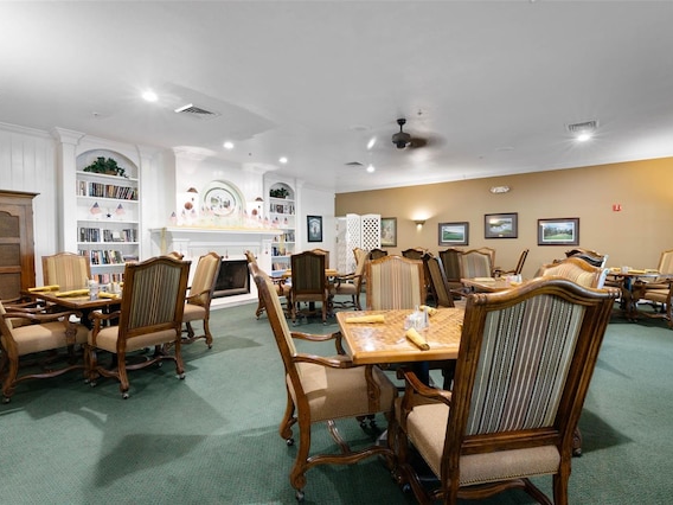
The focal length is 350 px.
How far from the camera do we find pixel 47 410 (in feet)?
8.58

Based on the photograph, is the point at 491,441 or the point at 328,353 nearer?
the point at 491,441

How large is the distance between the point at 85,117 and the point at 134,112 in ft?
2.53

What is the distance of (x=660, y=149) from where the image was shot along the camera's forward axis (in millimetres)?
5628

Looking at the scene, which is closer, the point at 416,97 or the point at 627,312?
the point at 416,97

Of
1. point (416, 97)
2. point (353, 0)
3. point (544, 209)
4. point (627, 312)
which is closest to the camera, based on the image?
point (353, 0)

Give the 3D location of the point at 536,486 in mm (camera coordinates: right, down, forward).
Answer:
(996, 1164, 1673)

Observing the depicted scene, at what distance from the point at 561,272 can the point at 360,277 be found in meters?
3.17

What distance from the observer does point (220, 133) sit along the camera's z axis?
5093mm

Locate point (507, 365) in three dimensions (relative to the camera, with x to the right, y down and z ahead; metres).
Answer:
(0.56, 0.37, 1.09)

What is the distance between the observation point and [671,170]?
577cm

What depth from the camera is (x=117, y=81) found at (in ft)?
11.5

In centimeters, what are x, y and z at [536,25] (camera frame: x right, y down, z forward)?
(146, -166, 246)

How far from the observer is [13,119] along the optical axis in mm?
4621

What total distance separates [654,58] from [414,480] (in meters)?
3.81

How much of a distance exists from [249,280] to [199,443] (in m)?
5.40

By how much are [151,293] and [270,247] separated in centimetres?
475

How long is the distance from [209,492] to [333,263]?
8353 millimetres

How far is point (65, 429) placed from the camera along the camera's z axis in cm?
235

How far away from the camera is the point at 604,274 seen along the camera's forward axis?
7.66 ft

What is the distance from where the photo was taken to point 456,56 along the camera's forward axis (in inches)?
114

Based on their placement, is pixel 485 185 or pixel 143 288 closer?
pixel 143 288

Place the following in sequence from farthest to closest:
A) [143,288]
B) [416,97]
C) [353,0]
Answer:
[416,97] → [143,288] → [353,0]
